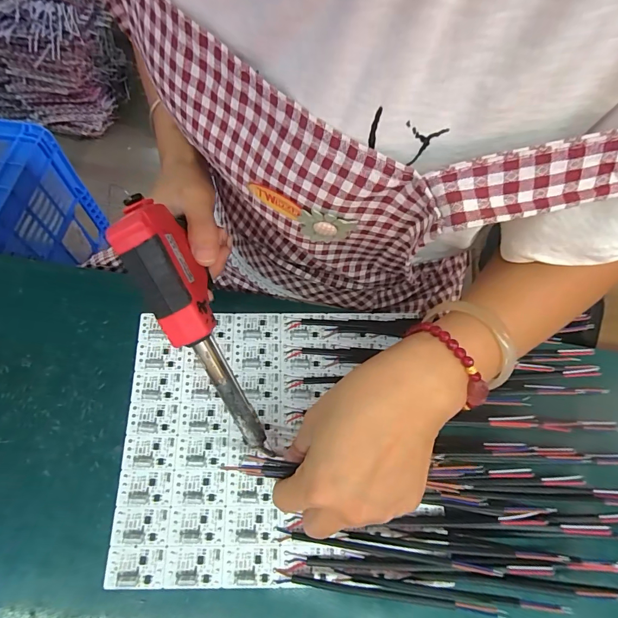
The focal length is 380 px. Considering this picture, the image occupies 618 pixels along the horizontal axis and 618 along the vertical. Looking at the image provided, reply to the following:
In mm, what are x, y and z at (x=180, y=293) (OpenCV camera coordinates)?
(-77, -8, 221)

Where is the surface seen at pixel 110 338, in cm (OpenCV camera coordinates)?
(-17.1, 2.6, 31.2)

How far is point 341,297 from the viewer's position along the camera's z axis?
1.281ft

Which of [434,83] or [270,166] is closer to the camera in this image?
[434,83]

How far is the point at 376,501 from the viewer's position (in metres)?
0.202

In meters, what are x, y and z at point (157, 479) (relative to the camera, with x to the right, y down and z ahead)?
(-0.114, 0.128, 0.266)

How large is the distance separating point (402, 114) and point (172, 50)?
0.140 meters

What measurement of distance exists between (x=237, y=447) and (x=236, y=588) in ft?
0.307

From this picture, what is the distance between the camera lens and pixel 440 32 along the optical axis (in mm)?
159

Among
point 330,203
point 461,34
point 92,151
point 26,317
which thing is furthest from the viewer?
point 92,151

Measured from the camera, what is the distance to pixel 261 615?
0.237 meters

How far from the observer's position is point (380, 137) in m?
0.192

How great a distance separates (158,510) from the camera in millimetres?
257

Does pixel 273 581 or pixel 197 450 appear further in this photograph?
pixel 197 450

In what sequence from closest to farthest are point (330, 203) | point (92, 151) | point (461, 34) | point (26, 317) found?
point (461, 34) → point (330, 203) → point (26, 317) → point (92, 151)

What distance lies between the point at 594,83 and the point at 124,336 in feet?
1.083

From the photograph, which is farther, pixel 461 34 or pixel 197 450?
pixel 197 450

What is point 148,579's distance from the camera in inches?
9.36

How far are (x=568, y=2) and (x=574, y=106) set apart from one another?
0.046 metres

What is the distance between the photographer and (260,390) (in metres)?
0.301

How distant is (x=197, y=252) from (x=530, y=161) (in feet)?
0.637

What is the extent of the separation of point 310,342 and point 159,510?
0.566 feet

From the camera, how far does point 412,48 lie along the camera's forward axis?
16.2cm
